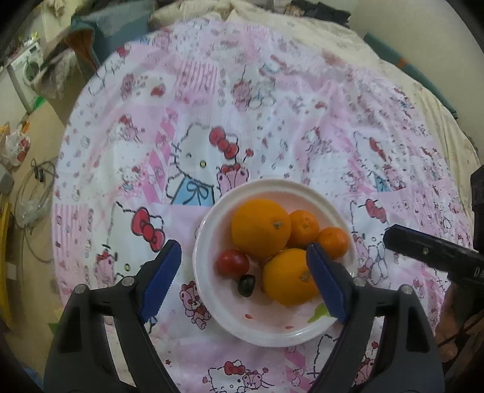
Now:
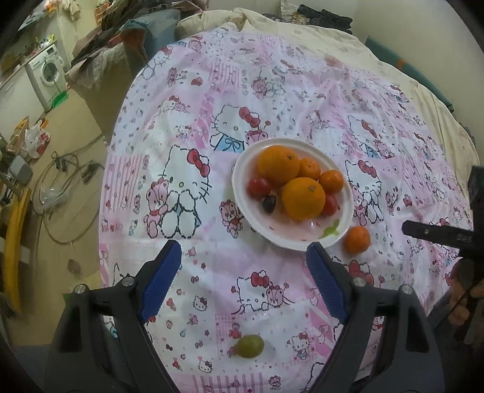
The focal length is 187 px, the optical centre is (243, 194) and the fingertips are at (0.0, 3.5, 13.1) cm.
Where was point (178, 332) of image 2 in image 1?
out of view
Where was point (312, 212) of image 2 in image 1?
[303, 301]
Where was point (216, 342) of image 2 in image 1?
out of view
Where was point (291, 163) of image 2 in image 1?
[278, 233]
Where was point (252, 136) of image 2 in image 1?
[226, 175]
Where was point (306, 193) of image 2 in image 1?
[296, 283]
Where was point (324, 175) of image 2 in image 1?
[323, 235]
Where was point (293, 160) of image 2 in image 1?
[281, 229]
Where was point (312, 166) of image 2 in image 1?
[308, 226]
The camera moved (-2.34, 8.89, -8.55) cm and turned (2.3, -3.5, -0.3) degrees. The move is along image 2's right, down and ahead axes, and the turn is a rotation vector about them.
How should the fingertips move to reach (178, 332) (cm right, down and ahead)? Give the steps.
Same point in image 1: out of view, so can't triangulate
Estimated depth ≈ 15.7 cm
Right of the camera ≈ -7.3 cm
Down from the camera ≈ 15.4 cm
From the fingertips = (right, down, depth) - fingertips = (-7.3, 15.4, 15.7) - (0.0, 3.5, 13.1) = (-7.3, 11.9, 2.6) cm
Between the fingers? no
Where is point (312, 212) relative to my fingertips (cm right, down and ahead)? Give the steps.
Same point in image 1: (303, 301)
Lens distortion: too large to triangulate
Estimated depth ≈ 23.3 cm
Right of the camera ≈ 9.1 cm
Down from the camera ≈ 2.4 cm
From the fingertips = (right, down, depth) - fingertips = (9.1, 2.4, 23.3) - (0.0, 3.5, 13.1) = (9.1, -1.1, 10.2) cm
Between the fingers? no
